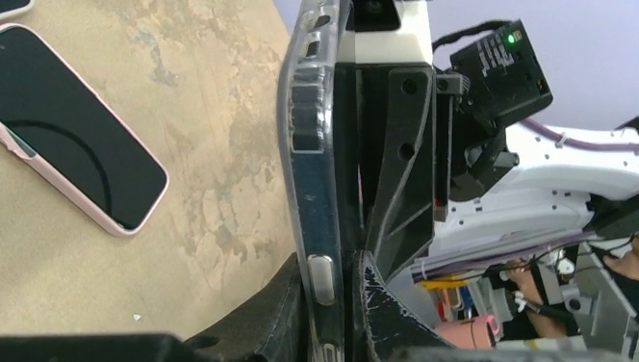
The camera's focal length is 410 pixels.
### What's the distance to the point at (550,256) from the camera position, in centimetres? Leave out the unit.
81.3

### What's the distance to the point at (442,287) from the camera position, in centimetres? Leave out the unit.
92.4

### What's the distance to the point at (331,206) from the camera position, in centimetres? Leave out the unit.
9.8

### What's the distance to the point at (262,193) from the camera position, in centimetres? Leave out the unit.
50.2

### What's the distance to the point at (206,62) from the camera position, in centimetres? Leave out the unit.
48.7

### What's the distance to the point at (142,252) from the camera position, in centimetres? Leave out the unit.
33.4

